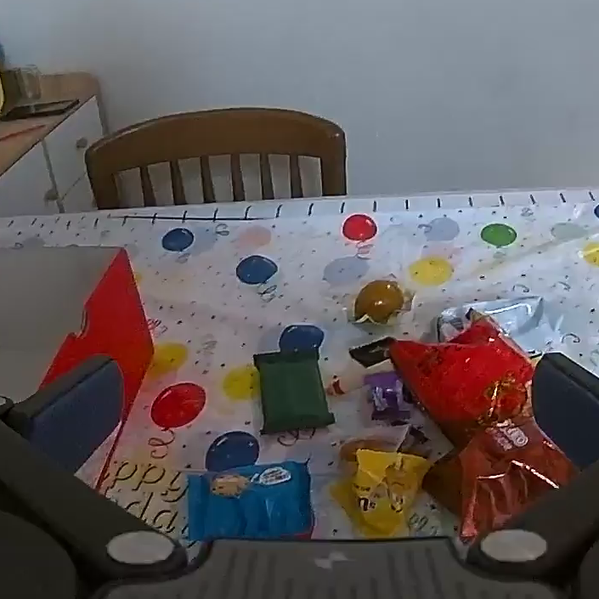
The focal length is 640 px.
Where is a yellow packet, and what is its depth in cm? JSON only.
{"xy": [387, 488], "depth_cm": 35.4}
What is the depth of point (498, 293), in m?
0.58
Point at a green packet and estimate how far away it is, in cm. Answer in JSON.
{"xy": [293, 391], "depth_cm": 47.2}
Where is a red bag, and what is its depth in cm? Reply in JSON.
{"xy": [471, 382], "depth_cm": 40.1}
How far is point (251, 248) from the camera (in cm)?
69.1
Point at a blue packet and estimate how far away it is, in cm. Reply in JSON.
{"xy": [251, 501], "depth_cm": 35.3}
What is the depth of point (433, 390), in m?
0.41
